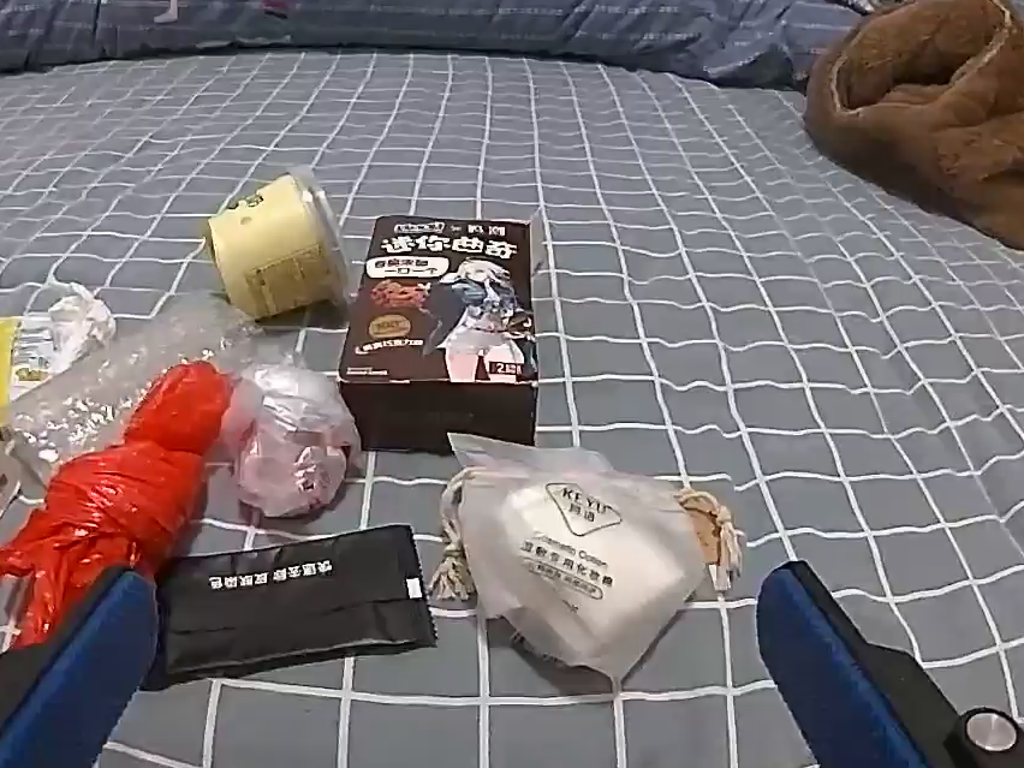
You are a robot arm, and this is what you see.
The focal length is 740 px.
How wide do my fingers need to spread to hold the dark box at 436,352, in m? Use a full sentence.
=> From the image, the width of the dark box at 436,352 is estimated at 0.089 metres.
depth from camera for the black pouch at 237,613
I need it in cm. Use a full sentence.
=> In this image, the depth of the black pouch at 237,613 is roughly 26.7 centimetres.
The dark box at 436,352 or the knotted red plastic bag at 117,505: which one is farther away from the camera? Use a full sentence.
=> Between the dark box at 436,352 and the knotted red plastic bag at 117,505, the object deeper in the scene is the dark box.
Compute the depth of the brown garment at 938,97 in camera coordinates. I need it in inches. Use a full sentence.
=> Looking through the camera, the brown garment at 938,97 is about 23.5 inches away.
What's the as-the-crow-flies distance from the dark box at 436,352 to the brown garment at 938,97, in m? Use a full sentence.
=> distance from the dark box at 436,352 to the brown garment at 938,97 is roughly 0.609 metres
